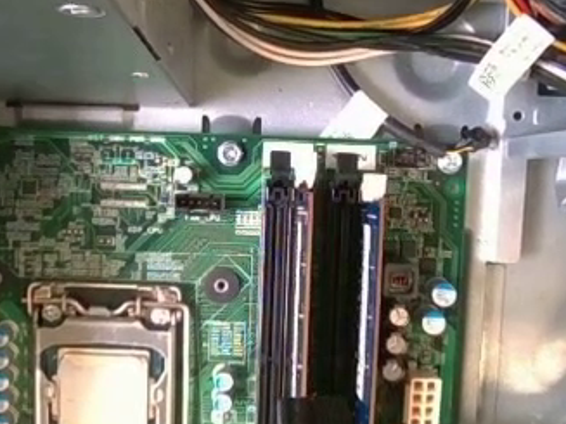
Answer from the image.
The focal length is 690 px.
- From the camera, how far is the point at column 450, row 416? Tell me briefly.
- Depth: 23.4 centimetres.
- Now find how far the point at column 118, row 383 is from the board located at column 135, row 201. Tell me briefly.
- Straight line: 6.0 centimetres.
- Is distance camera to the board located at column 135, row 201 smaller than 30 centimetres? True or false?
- true
